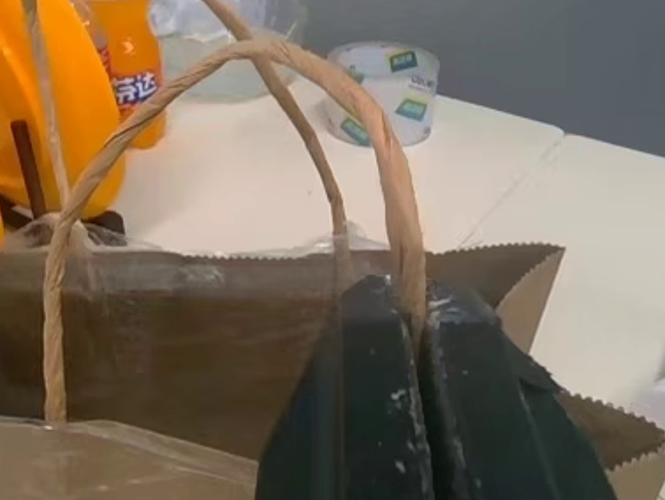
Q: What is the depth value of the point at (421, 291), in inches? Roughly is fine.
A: 3 in from the camera.
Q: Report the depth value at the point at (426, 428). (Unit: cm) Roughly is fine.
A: It's 7 cm away.
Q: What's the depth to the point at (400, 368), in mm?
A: It's 71 mm away.
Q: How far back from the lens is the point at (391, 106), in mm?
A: The point at (391, 106) sits about 519 mm away.
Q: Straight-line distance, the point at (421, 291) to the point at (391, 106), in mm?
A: I get 454 mm.
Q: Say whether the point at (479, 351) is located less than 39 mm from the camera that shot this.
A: No.
